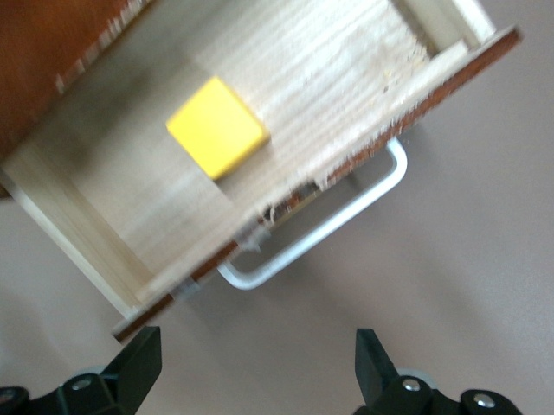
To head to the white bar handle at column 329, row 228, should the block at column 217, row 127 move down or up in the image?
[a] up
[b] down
b

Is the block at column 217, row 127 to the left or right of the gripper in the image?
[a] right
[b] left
b

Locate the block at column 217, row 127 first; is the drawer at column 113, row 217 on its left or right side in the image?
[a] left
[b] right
a

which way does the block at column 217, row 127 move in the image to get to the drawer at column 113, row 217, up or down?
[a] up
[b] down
b

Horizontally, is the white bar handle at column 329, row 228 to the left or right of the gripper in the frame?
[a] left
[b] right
b

